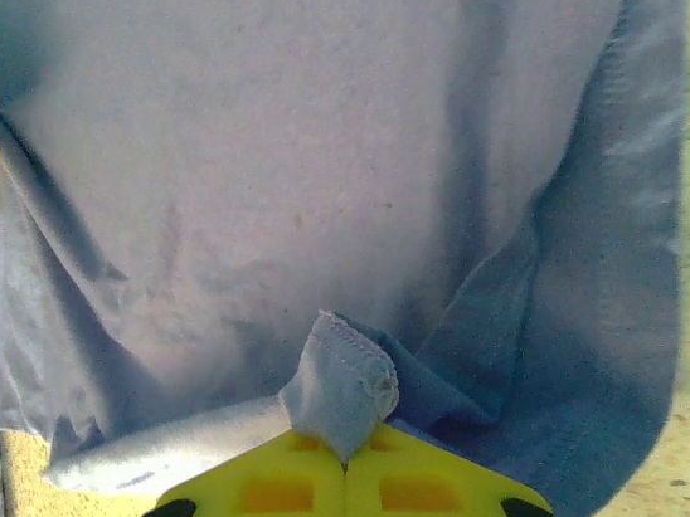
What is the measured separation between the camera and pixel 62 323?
0.953 ft

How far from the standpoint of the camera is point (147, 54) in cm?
25.5

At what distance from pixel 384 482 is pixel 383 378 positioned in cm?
1.8

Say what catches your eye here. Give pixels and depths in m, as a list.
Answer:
- shirt [314,145]: 0.201 m

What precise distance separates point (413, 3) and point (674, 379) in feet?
0.488

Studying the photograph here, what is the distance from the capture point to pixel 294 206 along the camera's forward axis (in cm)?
20.7

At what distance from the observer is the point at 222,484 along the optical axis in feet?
0.219

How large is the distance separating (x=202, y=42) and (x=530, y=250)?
0.180m

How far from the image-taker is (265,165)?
214 millimetres

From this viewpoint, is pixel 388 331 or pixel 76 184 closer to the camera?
pixel 388 331

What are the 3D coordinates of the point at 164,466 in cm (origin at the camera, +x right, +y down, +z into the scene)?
(-8.1, 9.3, 21.8)

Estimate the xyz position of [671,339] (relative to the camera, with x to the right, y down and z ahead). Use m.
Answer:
(0.092, 0.023, 0.138)

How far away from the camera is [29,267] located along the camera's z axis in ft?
1.019

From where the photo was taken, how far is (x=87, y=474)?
10.19 inches

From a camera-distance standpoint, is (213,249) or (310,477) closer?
(310,477)

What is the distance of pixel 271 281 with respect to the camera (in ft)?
0.701

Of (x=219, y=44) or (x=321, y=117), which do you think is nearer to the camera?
(x=321, y=117)

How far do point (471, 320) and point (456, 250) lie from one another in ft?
0.080
